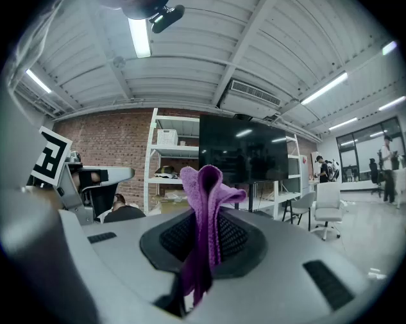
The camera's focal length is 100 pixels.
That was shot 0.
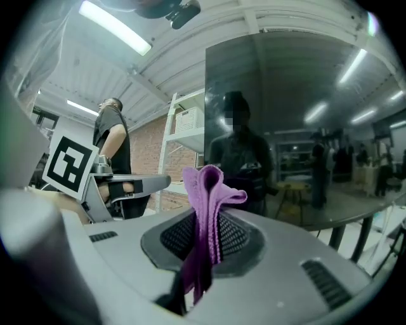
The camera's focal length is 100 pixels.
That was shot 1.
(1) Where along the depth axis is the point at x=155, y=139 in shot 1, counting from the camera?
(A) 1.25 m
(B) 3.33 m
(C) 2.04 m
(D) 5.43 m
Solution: C
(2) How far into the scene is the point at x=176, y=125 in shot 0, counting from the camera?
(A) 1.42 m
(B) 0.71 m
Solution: A
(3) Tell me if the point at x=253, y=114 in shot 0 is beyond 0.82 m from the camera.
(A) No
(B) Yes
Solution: B
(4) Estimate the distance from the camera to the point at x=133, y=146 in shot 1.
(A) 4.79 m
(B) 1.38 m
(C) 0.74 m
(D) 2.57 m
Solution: D
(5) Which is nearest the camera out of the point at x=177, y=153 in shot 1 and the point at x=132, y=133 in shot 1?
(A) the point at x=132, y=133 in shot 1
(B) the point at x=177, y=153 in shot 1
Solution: B
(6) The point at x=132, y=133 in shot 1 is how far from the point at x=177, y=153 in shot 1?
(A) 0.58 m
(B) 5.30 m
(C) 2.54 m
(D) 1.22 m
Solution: C
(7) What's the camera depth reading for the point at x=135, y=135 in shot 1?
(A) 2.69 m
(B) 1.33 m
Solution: A
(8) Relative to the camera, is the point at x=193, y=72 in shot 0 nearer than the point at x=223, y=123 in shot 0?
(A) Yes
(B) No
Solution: B
